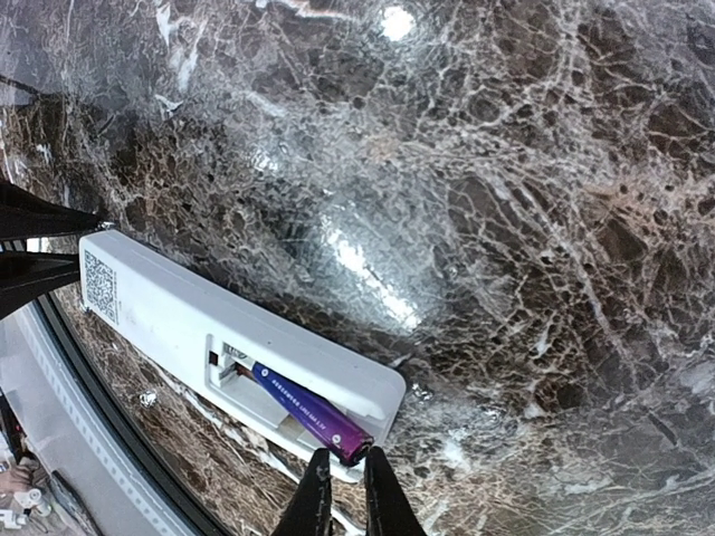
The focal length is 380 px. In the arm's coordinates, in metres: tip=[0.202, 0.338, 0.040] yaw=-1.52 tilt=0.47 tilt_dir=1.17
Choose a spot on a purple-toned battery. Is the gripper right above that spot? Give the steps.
Purple-toned battery: at (343, 438)
Where the gripper would land: (348, 462)
Error right in the image ≈ -0.003 m
Error up in the image ≈ 0.007 m
Image right, in the arm's axes = (cos(yaw), sin(yaw)) = (cos(-1.52), sin(-1.52)) = (0.051, -0.999)
Image up, in the arm's axes = (-sin(yaw), cos(yaw)) = (0.999, 0.051)
Move = error right × image right + error up × image up = -0.003 × (0.051, -0.999) + 0.007 × (0.999, 0.051) = (0.007, 0.003) m
New position = tip + move = (0.202, 0.338) + (0.007, 0.003) = (0.209, 0.341) m
Distance to move = √(0.007² + 0.003²) = 0.008 m
Lined up (within 0.02 m)? 0.008 < 0.02, so yes
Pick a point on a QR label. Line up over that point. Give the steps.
QR label: at (101, 278)
Where the gripper would land: (348, 462)
Error right in the image ≈ -0.116 m
Error up in the image ≈ 0.037 m
Image right, in the arm's axes = (cos(yaw), sin(yaw)) = (cos(-1.52), sin(-1.52)) = (0.051, -0.999)
Image up, in the arm's axes = (-sin(yaw), cos(yaw)) = (0.999, 0.051)
Move = error right × image right + error up × image up = -0.116 × (0.051, -0.999) + 0.037 × (0.999, 0.051) = (0.031, 0.118) m
New position = tip + move = (0.202, 0.338) + (0.031, 0.118) = (0.233, 0.456) m
Distance to move = √(0.031² + 0.118²) = 0.122 m
Lined up to begin with (within 0.02 m)? 0.122 ≥ 0.02, so no
